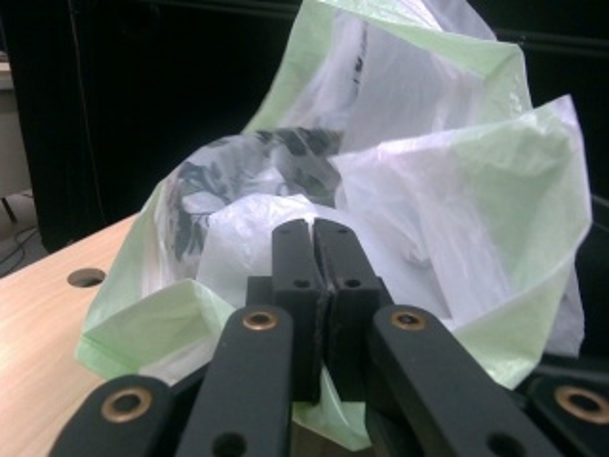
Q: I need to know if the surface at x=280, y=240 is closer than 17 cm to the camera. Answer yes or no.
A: yes
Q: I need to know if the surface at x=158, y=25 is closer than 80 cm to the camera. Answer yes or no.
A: no
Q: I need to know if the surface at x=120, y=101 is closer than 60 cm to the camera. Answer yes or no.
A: no
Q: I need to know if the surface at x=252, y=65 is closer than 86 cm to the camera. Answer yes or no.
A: no
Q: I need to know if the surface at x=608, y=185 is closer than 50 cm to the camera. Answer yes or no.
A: no
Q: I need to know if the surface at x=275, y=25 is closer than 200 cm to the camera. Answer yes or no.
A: yes
